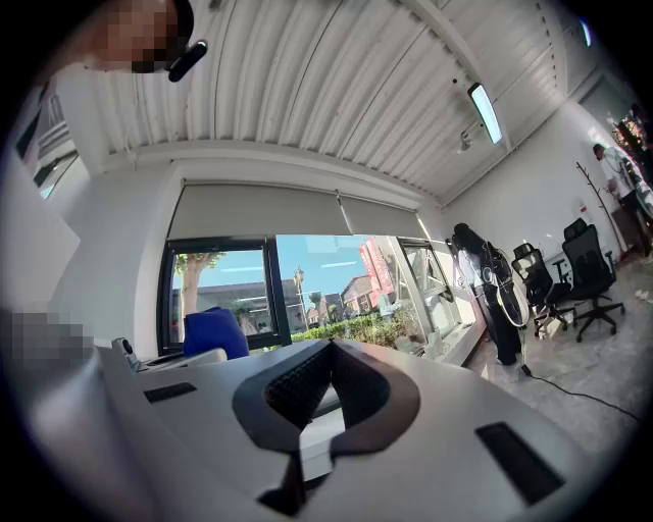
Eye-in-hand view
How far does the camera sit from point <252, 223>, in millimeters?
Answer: approx. 1240 mm
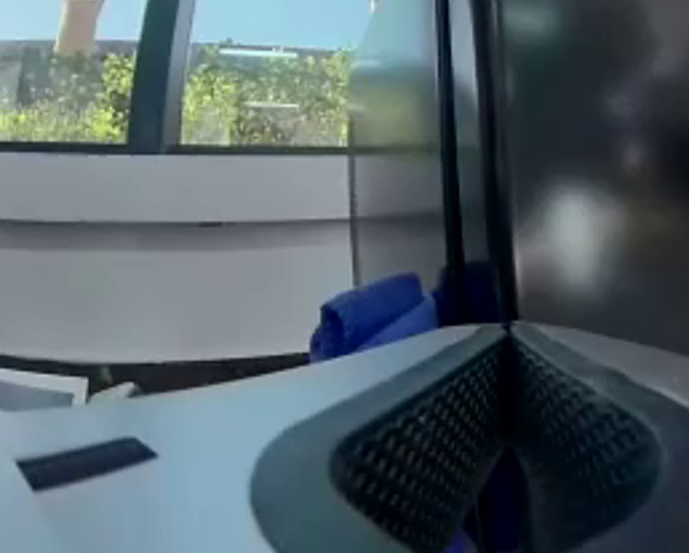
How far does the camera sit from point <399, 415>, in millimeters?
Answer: approx. 87 mm
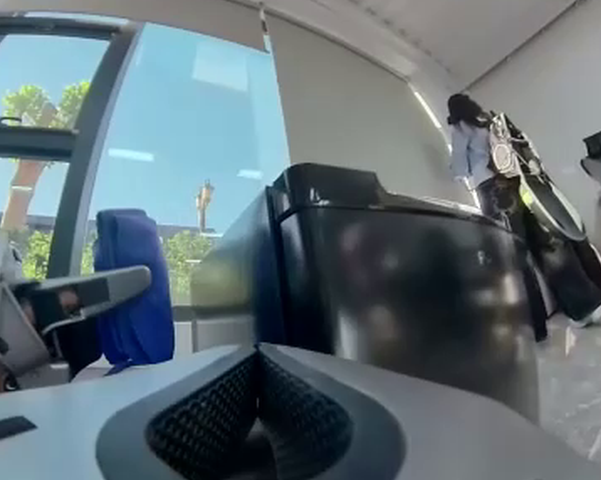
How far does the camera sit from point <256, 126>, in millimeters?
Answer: approx. 1327 mm
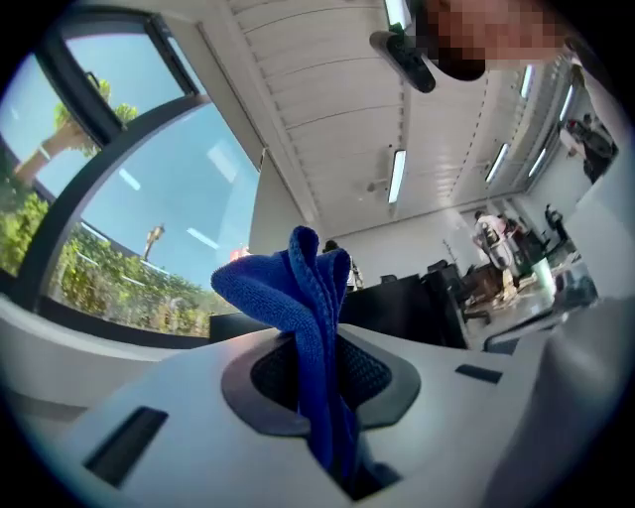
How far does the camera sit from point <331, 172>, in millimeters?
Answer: approx. 2577 mm
